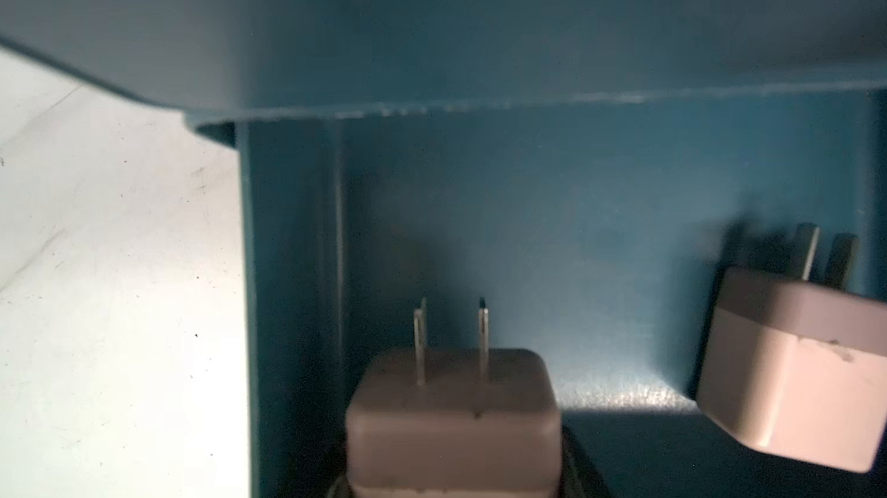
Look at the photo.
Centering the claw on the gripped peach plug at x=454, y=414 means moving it 0.2 centimetres to the right and 2.4 centimetres up.
